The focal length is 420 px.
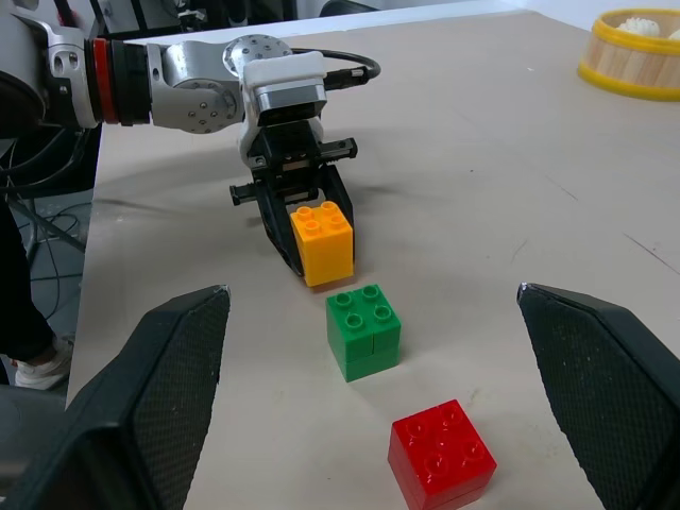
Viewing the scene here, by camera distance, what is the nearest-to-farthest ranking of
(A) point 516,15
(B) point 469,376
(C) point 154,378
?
(C) point 154,378 → (B) point 469,376 → (A) point 516,15

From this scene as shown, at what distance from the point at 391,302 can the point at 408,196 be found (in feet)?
0.39

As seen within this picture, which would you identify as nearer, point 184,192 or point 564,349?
point 564,349

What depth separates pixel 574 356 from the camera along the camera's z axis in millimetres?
78

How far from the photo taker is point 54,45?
0.27 meters

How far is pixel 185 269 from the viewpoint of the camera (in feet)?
0.95

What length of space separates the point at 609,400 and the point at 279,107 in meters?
0.22

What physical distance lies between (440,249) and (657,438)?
0.787ft

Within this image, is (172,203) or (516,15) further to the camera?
(516,15)

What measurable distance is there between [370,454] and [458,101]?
1.388ft

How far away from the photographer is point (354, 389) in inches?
8.67

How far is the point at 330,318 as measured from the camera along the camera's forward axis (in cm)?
22.3

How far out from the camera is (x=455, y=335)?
0.24 metres

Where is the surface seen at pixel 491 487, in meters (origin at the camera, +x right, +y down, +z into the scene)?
(0.069, 0.102, 0.181)

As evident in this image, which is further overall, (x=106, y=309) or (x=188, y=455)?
(x=106, y=309)

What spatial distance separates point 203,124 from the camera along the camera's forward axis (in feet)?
1.03

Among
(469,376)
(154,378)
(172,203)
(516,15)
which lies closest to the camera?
(154,378)

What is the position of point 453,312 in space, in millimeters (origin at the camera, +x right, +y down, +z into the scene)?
(72, 35, 253)

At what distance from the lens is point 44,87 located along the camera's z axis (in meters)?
0.27

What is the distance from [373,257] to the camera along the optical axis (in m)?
0.29

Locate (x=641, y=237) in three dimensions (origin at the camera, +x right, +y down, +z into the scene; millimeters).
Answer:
(229, -13, 307)

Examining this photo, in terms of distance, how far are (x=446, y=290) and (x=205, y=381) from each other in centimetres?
20.9

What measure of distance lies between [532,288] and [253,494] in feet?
0.51
